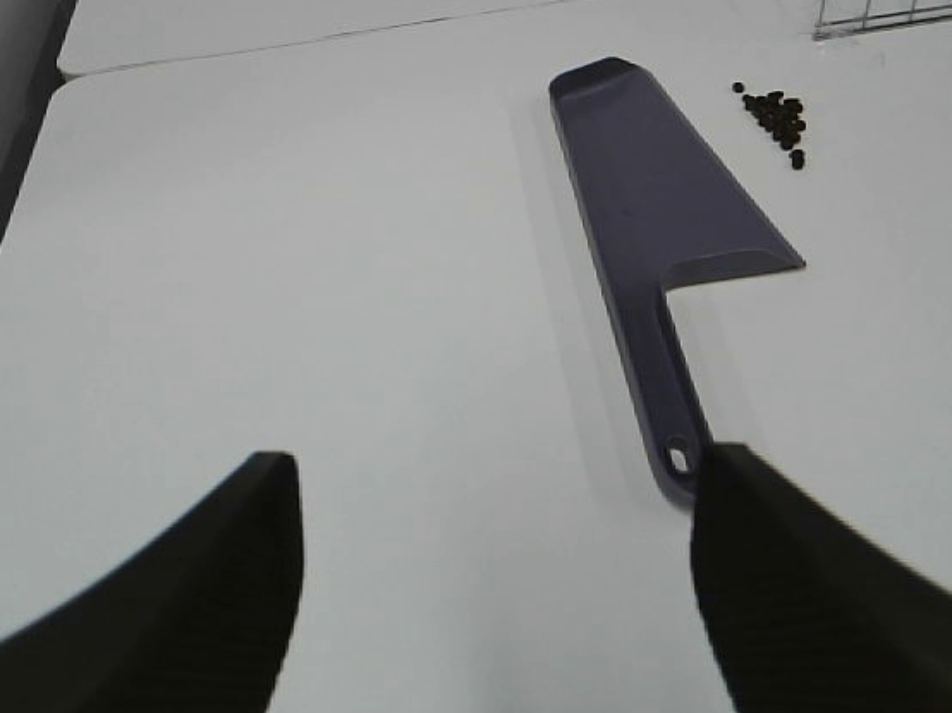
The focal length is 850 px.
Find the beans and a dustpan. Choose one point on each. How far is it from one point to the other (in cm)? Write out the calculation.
Beans: at (777, 117), depth ≈ 53.1 cm
Dustpan: at (659, 220), depth ≈ 48.4 cm
Gap in the image plane ≈ 10.7 cm
Depth gap = 53.1 - 48.4 = 4.7 cm
Straight-line distance = sqrt(gap in the image plane^2 + depth gap^2) = sqrt(10.7^2 + 4.7^2) = 11.7 cm
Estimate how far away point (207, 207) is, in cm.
52.4
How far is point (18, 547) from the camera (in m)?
0.39
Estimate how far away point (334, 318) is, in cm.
45.8
